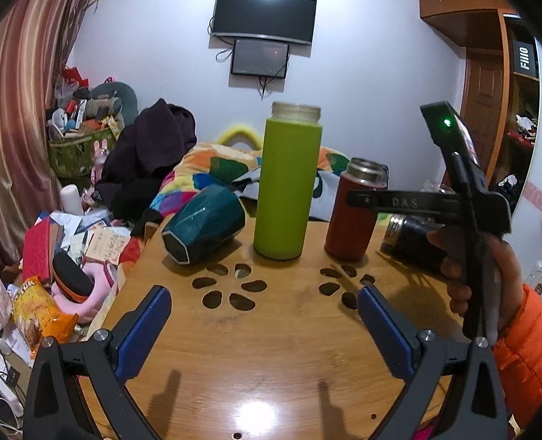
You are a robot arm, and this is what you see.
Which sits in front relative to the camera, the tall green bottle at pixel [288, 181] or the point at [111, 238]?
The tall green bottle at pixel [288, 181]
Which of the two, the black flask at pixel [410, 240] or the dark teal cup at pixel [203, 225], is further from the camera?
The black flask
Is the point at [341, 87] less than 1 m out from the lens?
No
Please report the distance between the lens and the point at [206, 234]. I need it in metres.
About 0.230 m
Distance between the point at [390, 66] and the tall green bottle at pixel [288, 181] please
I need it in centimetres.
About 206.4 cm
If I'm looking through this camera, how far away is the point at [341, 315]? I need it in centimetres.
About 19.9 cm
